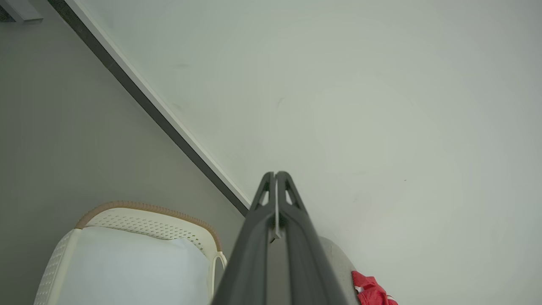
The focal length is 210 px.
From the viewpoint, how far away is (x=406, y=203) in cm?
70.0

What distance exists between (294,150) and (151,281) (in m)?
0.480

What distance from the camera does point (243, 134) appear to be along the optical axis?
0.630 meters

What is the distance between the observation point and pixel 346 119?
55.6cm

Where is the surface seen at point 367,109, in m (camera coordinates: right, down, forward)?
(0.251, -0.135, 0.533)

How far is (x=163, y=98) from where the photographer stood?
1.942 feet

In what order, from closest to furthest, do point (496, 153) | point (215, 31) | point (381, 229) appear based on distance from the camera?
1. point (215, 31)
2. point (496, 153)
3. point (381, 229)

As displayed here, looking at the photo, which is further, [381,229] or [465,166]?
[381,229]

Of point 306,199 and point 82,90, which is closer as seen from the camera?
point 82,90

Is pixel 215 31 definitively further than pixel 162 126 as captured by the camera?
No

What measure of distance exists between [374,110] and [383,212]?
0.404 m

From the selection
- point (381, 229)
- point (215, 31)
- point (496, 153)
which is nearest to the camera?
point (215, 31)

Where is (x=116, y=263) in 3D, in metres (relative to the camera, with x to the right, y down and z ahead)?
(-0.292, 0.192, 0.378)

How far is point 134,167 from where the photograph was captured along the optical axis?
53.7 cm

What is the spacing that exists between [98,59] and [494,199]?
4.151 feet

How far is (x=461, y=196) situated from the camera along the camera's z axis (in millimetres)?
649

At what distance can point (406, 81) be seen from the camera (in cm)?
48.1

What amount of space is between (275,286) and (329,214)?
325 millimetres

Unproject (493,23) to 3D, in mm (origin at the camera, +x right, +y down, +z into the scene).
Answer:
(454, -282, 386)

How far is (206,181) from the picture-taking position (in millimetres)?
744

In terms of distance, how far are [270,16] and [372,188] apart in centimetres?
57.8

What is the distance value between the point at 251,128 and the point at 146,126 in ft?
1.032

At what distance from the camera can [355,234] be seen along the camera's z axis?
829 millimetres
